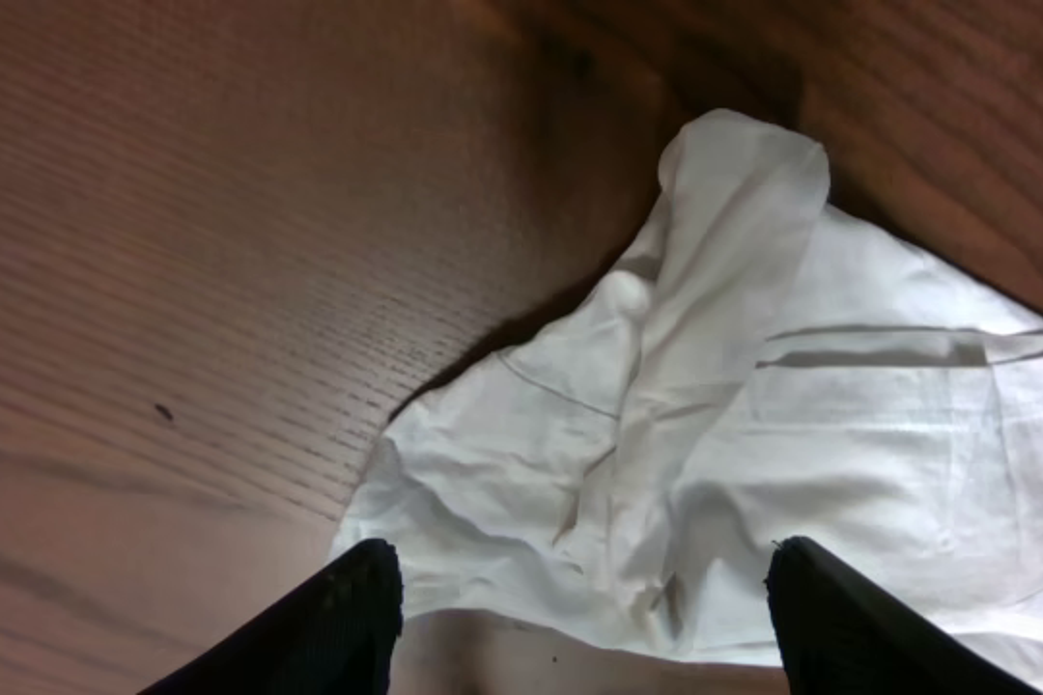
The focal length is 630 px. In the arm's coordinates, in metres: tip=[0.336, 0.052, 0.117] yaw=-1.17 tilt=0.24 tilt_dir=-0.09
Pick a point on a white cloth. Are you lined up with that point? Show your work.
White cloth: at (787, 387)
Spot straight below the gripper: (545, 370)
Offset right in the picture: about 0.082 m
Offset up in the picture: about -0.007 m
Picture right, in the arm's axes = (cos(yaw), sin(yaw)) = (cos(-1.17), sin(-1.17)) = (0.390, -0.921)
Picture up, in the arm's axes = (-sin(yaw), cos(yaw)) = (0.921, 0.390)
Move = offset right * picture right + offset up * picture up = 0.082 * (0.390, -0.921) + (-0.007) * (0.921, 0.390) = (0.026, -0.078) m
Target = tip + move = (0.336, 0.052) + (0.026, -0.078) = (0.362, -0.026) m
Length of the move = sqrt(0.026^2 + (-0.078)^2) = 0.082 m
Lined up (within 0.02 m)? 0.082 >= 0.02, so no
